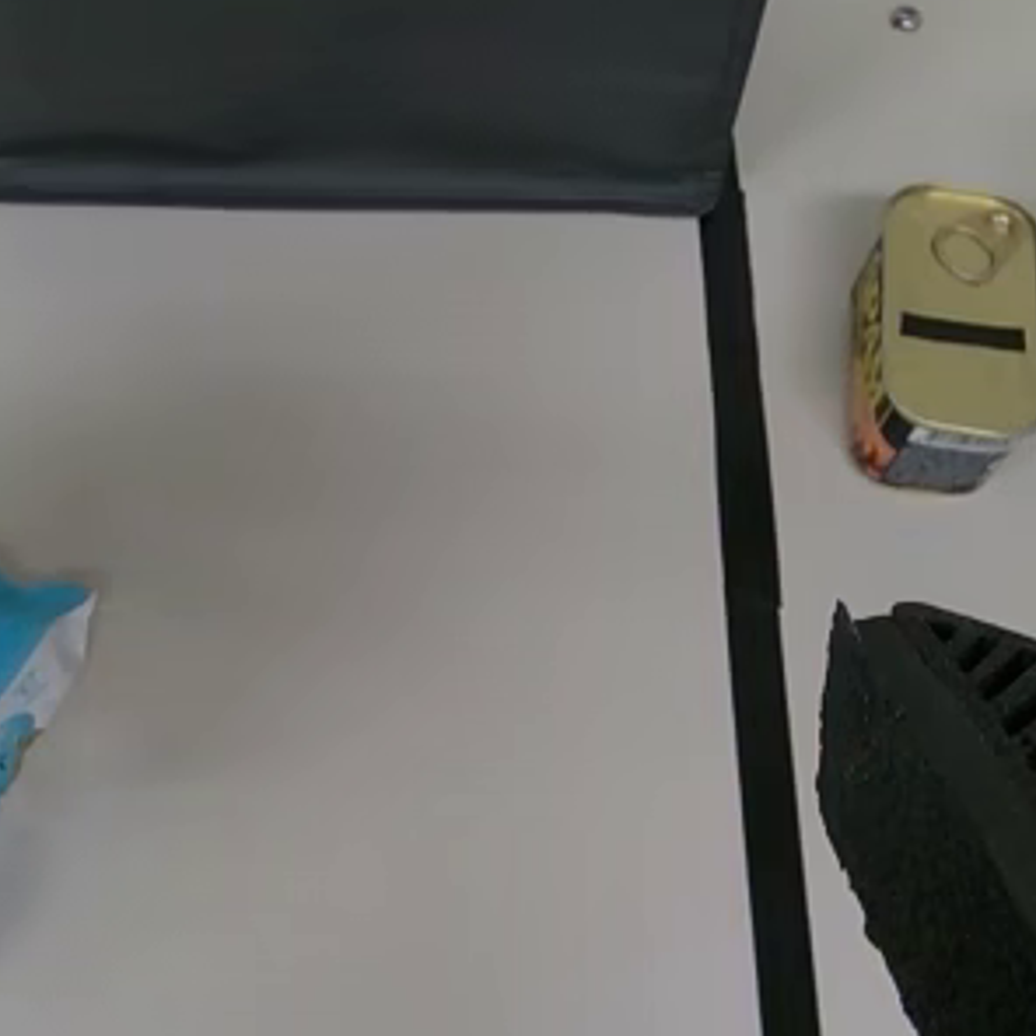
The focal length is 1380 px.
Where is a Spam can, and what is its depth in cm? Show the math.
Pixel: (950, 306)
Endpoints: (950, 190), (950, 491)
Size in pixels = 491 − 190 = 301 px
True size ≈ 10.9 cm
Depth = focal length × true size / size in pixels = 1380 × 10.9 / 301 = 50.0 cm
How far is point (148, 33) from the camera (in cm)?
46.5
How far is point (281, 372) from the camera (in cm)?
50.5
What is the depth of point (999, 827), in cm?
8.5
